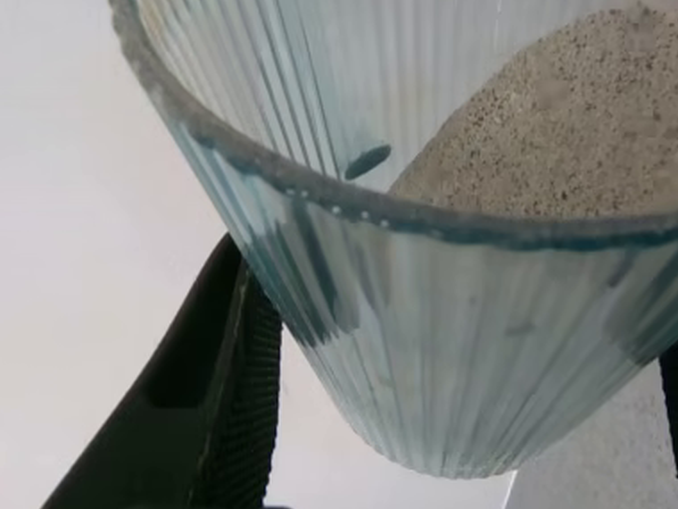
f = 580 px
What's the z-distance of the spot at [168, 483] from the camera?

72 millimeters

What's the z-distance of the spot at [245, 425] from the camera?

90 millimeters

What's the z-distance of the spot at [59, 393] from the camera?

476 millimeters

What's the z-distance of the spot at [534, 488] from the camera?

670 millimeters

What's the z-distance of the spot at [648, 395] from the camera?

352 millimeters

